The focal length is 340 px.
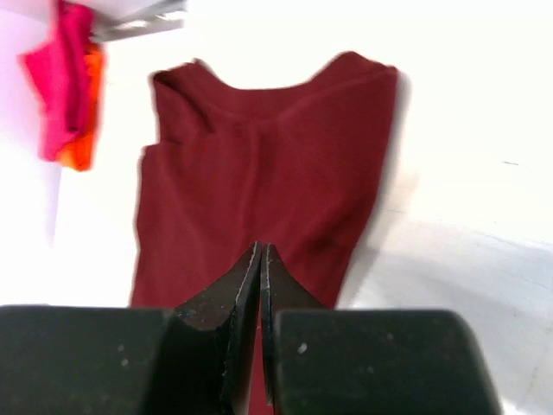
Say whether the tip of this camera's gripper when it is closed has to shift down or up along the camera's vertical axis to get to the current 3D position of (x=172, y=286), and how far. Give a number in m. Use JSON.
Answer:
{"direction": "down", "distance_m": 0.050}

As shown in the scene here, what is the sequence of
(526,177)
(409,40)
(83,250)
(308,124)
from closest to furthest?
1. (526,177)
2. (409,40)
3. (308,124)
4. (83,250)

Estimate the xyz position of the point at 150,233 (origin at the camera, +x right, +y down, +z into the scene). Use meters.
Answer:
(-0.127, 0.021, 0.340)

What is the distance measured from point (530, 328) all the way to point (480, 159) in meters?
0.061

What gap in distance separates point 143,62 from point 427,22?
0.341 m

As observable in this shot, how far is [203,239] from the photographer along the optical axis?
265mm

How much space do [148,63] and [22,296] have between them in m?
0.666

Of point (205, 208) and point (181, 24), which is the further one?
point (181, 24)

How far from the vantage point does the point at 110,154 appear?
1.530ft

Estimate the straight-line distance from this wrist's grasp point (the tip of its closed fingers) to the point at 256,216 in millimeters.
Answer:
74

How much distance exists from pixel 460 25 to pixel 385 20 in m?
0.036

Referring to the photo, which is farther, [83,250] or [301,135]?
[83,250]

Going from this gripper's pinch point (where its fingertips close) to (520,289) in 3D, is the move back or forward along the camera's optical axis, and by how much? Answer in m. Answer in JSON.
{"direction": "back", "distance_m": 0.035}

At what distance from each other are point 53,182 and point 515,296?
82.0 centimetres

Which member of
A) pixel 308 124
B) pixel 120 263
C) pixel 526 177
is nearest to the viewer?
pixel 526 177

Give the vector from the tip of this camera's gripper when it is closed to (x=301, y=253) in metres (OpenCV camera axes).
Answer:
(0.020, 0.006, 0.036)

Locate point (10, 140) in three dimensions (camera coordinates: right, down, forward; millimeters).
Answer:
(-511, -139, 643)

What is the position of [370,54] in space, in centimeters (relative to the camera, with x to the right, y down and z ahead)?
(4.5, -7.6, 16.2)

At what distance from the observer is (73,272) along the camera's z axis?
0.606m

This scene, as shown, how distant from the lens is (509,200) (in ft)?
0.387

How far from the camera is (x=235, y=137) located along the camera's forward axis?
242 mm

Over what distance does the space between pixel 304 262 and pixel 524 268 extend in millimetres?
100

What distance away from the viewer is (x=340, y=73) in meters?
0.176

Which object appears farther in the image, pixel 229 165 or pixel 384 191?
pixel 229 165

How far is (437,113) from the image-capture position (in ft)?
0.451

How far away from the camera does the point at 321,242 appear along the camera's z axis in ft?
0.580

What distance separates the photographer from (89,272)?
1.727 feet
